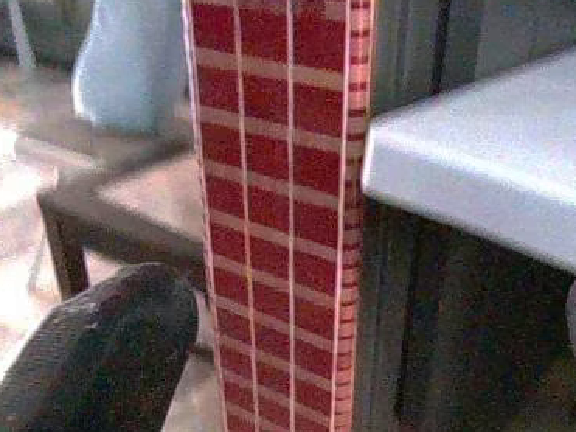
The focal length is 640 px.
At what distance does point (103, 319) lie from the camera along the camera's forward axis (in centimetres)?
7.6

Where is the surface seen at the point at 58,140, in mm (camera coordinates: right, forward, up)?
(-428, 1243, 139)

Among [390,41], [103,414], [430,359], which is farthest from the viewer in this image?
[430,359]

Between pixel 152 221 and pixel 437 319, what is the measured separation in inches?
17.96

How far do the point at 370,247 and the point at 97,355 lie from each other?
0.468m

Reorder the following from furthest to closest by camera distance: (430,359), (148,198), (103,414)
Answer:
(148,198) → (430,359) → (103,414)

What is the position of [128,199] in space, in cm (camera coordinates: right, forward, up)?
(-23.9, 98.3, 2.3)

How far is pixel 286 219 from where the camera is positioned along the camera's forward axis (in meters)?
0.534

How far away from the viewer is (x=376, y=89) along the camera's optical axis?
0.470 m

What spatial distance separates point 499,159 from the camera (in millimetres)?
384

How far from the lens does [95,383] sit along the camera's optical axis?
0.069 metres

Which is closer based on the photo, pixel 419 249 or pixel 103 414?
pixel 103 414

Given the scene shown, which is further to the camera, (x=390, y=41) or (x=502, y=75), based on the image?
(x=502, y=75)

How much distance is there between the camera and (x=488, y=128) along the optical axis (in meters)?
0.431

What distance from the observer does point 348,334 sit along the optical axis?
55.9 cm

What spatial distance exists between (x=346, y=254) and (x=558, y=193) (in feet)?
0.662

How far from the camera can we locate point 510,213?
1.205 feet

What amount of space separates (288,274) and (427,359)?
0.220m

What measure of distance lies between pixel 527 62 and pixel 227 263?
358 mm

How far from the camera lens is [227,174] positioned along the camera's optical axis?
554 mm

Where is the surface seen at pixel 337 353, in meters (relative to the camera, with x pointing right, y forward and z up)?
(0.045, 0.564, -0.124)

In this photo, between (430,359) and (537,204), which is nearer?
(537,204)

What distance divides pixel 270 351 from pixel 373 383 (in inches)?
4.35
